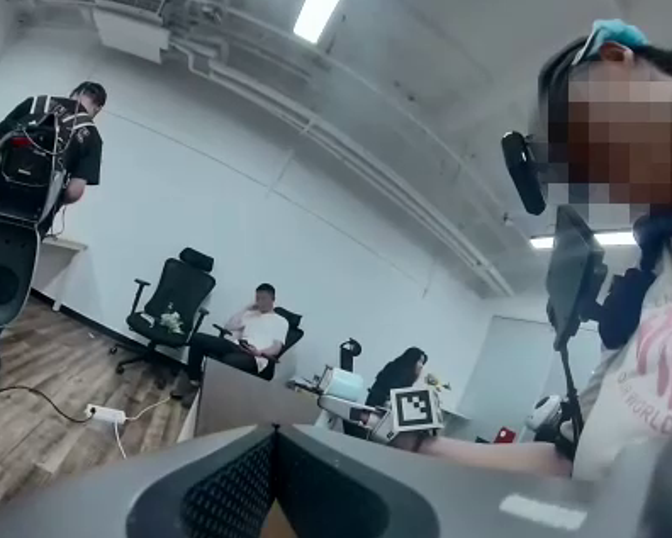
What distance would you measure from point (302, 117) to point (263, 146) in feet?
1.843

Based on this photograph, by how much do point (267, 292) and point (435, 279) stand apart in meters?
2.505

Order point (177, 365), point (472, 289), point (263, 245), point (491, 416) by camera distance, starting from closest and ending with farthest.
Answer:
1. point (177, 365)
2. point (263, 245)
3. point (491, 416)
4. point (472, 289)

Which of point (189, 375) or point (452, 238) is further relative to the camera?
point (452, 238)

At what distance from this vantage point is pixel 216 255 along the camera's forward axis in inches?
92.26

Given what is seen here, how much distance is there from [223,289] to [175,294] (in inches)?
19.38

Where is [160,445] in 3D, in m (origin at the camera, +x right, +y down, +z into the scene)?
(-0.902, 0.948, 0.954)

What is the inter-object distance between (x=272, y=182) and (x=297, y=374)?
2.124 meters

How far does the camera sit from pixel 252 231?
8.310ft

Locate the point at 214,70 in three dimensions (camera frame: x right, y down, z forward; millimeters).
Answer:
(-1010, -1916, 1941)

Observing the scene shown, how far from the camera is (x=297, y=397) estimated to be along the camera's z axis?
734 mm

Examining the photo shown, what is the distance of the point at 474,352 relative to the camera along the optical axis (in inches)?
156.93

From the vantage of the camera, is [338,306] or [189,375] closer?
[189,375]

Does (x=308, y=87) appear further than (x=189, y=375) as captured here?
Yes

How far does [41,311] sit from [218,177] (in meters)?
2.185

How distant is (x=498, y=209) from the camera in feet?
11.838

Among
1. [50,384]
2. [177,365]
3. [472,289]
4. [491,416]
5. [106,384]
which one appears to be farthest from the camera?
[472,289]

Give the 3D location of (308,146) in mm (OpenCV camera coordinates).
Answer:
(-283, -1440, 2911)

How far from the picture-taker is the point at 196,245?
2256 millimetres

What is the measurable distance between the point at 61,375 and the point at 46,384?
0.541ft

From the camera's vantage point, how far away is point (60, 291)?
5.104 feet

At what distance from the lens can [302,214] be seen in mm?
2817

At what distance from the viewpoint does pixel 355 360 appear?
9.730 feet
